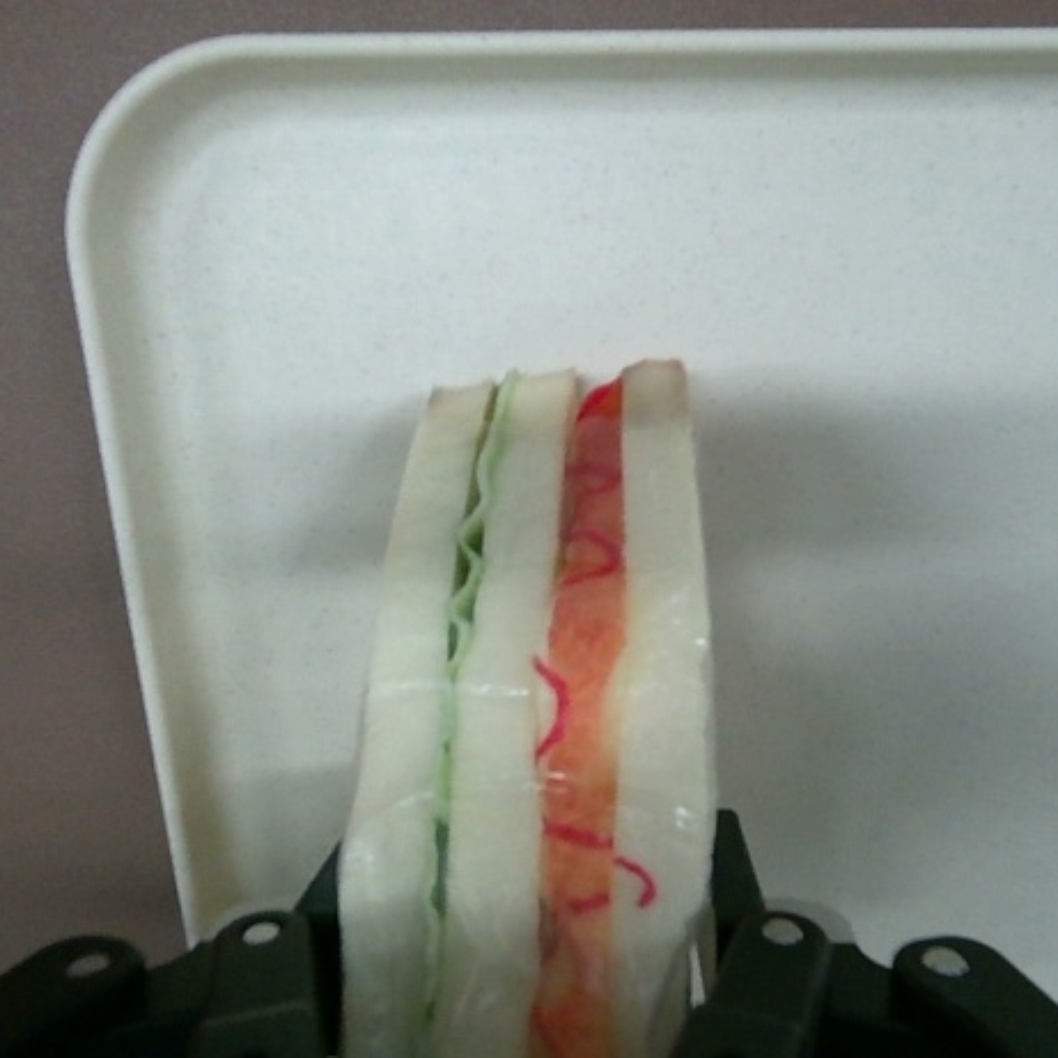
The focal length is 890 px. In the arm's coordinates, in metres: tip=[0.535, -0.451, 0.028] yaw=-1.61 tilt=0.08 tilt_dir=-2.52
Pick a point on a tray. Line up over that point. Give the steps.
Tray: pixel (1027, 460)
Spot straight below the gripper: (554, 790)
Offset right in the image ≈ 0.094 m
Offset up in the image ≈ 0.068 m
Image right, in the arm's axes = (cos(yaw), sin(yaw)) = (cos(-1.61), sin(-1.61)) = (-0.039, -0.999)
Image up, in the arm's axes = (-sin(yaw), cos(yaw)) = (0.999, -0.039)
Move = offset right × image right + offset up × image up = 0.094 × (-0.039, -0.999) + 0.068 × (0.999, -0.039) = (0.064, -0.097) m
Target = tip + move = (0.535, -0.451) + (0.064, -0.097) = (0.599, -0.548) m
Length of the move = √(0.064² + (-0.097)²) = 0.116 m
Lined up before moving (within 0.02 m)? 0.116 ≥ 0.02, so no
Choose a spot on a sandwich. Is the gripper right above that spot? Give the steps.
Sandwich: pixel (533, 735)
Spot straight below the gripper: (554, 790)
Offset right in the image ≈ -0.001 m
Offset up in the image ≈ 0.040 m
Image right, in the arm's axes = (cos(yaw), sin(yaw)) = (cos(-1.61), sin(-1.61)) = (-0.039, -0.999)
Image up, in the arm's axes = (-sin(yaw), cos(yaw)) = (0.999, -0.039)
Move = offset right × image right + offset up × image up = -0.001 × (-0.039, -0.999) + 0.040 × (0.999, -0.039) = (0.040, -0.001) m
Target = tip + move = (0.535, -0.451) + (0.040, -0.001) = (0.575, -0.452) m
Length of the move = √(0.040² + (-0.001)²) = 0.040 m
Lined up (within 0.02 m)? 0.040 ≥ 0.02, so no
